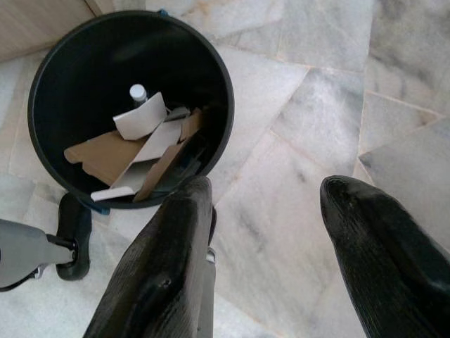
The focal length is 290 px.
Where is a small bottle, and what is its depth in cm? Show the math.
Position in the image: (138, 92)
Opposite edges: (134, 84), (142, 102)
Size in pixels = √((142 - 134)² + (102 - 84)²) = 20 px
Actual size ≈ 3.6 cm
Distance = focal length · actual size / size in pixels = 290 · 3.6 / 20 = 52.2 cm
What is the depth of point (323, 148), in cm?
69.6
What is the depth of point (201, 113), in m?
0.522
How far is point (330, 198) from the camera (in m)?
0.090
